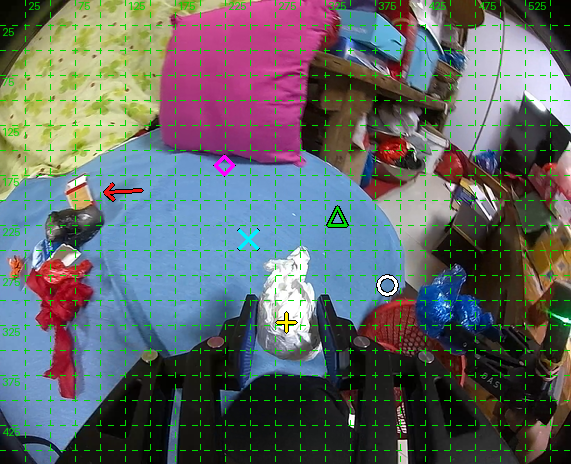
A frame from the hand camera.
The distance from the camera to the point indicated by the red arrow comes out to 33.9 cm.
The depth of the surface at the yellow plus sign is 10.4 cm.
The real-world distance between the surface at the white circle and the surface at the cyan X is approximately 24.9 cm.
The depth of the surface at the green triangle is 35.7 cm.
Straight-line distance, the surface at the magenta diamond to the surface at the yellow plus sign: 39.1 cm.
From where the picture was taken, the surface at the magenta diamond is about 41.5 cm away.
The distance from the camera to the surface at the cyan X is 29.8 cm.
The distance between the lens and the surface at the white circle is 35.1 cm.
